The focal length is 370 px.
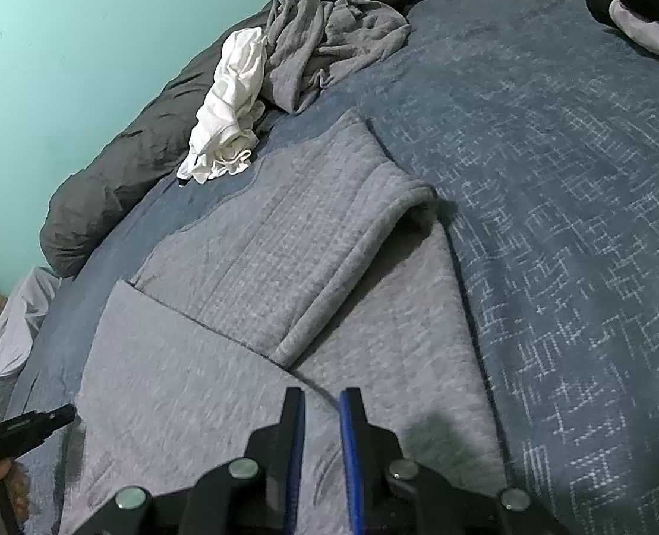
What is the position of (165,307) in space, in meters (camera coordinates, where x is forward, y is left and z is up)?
(0.361, 0.175, -0.040)

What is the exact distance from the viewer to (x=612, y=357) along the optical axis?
10.8 centimetres

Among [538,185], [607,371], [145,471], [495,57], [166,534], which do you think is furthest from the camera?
[495,57]

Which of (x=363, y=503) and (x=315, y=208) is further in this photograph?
(x=315, y=208)

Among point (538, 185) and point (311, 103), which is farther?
point (311, 103)

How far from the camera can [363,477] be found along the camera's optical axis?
0.074 metres

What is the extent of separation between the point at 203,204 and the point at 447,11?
0.530 meters

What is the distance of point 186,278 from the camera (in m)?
0.386

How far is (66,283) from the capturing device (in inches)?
41.52

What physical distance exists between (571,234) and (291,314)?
0.169 meters

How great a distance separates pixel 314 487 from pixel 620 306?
162 mm

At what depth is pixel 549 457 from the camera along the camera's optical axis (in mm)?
103

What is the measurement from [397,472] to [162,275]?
43.6 centimetres

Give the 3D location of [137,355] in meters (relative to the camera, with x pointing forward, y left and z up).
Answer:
(0.330, 0.197, -0.087)

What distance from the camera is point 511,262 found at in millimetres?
170

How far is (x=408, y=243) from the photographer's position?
0.708 feet

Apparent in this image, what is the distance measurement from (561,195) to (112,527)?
0.229 meters

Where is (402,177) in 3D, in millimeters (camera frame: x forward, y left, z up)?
(221, -46, 57)

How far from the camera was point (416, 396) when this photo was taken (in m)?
0.151

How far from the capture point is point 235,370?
23.3 centimetres

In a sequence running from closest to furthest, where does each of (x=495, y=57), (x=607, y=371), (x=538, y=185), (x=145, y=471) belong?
(x=607, y=371), (x=538, y=185), (x=145, y=471), (x=495, y=57)

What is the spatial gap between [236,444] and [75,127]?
124.3 centimetres
